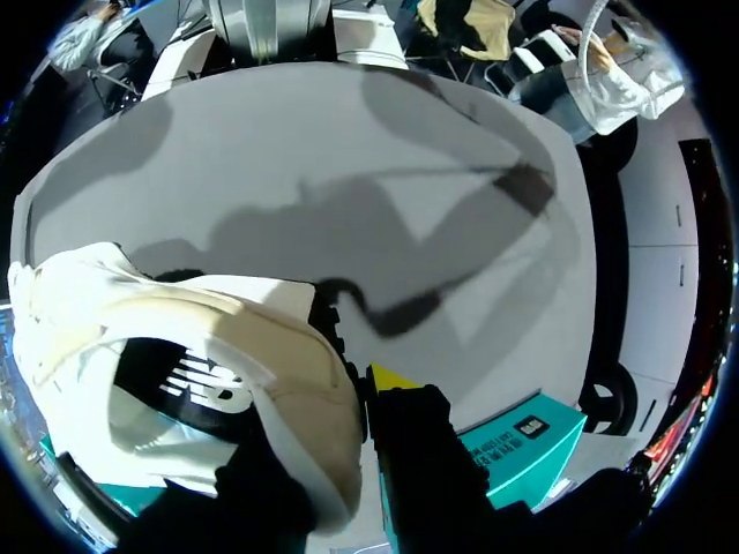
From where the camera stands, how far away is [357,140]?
0.280 meters

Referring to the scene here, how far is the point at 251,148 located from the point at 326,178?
0.346 ft

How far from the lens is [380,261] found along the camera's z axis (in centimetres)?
29.0

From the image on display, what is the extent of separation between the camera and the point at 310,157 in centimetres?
26.8

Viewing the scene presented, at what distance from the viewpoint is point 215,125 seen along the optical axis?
0.781 ft

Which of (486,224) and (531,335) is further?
(531,335)

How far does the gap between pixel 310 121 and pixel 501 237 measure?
32.2 cm

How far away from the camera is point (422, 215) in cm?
30.0

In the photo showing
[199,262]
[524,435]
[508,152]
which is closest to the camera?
[199,262]

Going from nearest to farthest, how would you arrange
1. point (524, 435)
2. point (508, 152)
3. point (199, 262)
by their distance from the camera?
point (199, 262) → point (524, 435) → point (508, 152)

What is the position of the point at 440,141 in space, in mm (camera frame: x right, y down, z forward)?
(117, -195, 305)

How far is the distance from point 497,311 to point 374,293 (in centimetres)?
20.0

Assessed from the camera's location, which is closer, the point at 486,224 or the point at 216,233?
the point at 216,233

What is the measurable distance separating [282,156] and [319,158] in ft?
0.150

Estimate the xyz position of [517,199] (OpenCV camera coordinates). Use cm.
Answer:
(26.8, -12.9, 33.9)

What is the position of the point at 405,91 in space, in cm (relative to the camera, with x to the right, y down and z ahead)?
(7.0, -28.1, 29.2)

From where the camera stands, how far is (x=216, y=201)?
246 millimetres

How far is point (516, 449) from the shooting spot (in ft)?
0.802

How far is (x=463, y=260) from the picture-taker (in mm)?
315

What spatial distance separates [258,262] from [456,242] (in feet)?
0.831

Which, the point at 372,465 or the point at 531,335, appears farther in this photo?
the point at 531,335

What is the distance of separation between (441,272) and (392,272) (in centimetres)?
7.0

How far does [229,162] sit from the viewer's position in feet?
0.809
